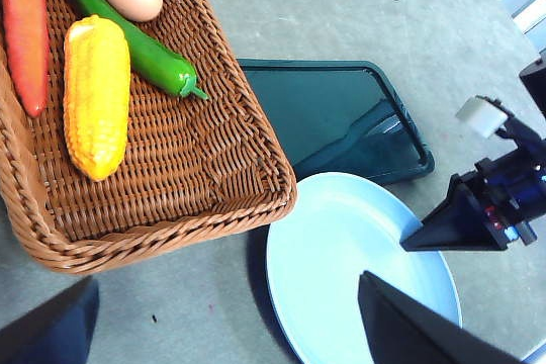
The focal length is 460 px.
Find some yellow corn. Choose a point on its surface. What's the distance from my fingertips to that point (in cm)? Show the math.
Where the fingertips would meet: pixel (233, 286), depth ≈ 12.3 cm
Yellow corn: pixel (96, 94), depth ≈ 30.6 cm
Forward = object depth - fingertip depth = 30.6 - 12.3 = 18.3 cm
Right of the fingertips ≈ -9.0 cm
Down from the fingertips ≈ -8.4 cm
Straight-line distance = √(forward² + right² + down²) = √(18.3² + (-9.0)² + (-8.4)²) = 22.1 cm
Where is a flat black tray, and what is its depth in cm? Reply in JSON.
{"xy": [335, 119], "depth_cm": 50.7}
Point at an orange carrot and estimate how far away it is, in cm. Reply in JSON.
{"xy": [22, 19], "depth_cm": 32.3}
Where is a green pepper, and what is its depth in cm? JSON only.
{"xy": [132, 32], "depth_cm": 37.9}
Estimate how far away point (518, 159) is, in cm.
38.1
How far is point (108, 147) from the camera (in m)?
0.30
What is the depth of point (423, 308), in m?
0.10
